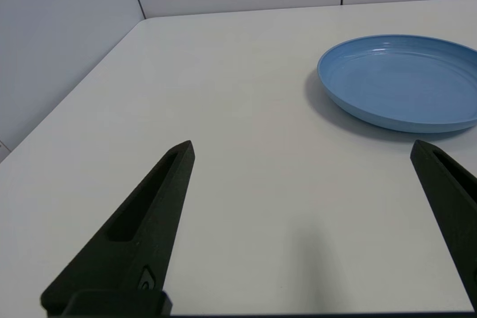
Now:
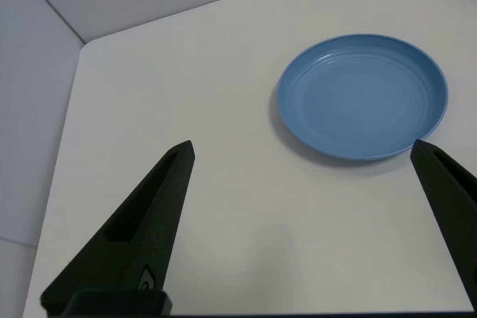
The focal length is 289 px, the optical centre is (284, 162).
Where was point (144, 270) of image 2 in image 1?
on the gripper
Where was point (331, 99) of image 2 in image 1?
[375, 83]
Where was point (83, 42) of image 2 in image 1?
[144, 17]
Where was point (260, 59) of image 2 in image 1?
[306, 49]
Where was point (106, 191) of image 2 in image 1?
[109, 117]
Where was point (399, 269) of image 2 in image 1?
[440, 251]
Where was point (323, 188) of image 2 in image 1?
[351, 153]
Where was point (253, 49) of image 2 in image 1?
[301, 42]
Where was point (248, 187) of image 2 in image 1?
[264, 138]
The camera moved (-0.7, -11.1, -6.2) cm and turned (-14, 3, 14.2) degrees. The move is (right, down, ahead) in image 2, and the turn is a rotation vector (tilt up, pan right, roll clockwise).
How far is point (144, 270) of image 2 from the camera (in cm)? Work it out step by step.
In image 1: it moves with the camera, so can't triangulate
Depth by eye ≈ 7.3 cm
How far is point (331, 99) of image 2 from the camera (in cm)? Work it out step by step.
In image 1: (375, 83)
Lens distortion: small
Without the rotation = (375, 83) rotated by (14, -3, -14.2) degrees = (335, -19)
Disparity in y = -19 - 99 = -118 px
Pixels from centre = -19 - 162 = -181 px
Depth = (focal length · move down - pixels from centre · move ahead) / disparity = (289 · (-11.1) - (-181) · (-6.2)) / (-118) = (-3207.9 - 1122.2) / (-118) = -4330.1 / (-118) = 36.7 cm
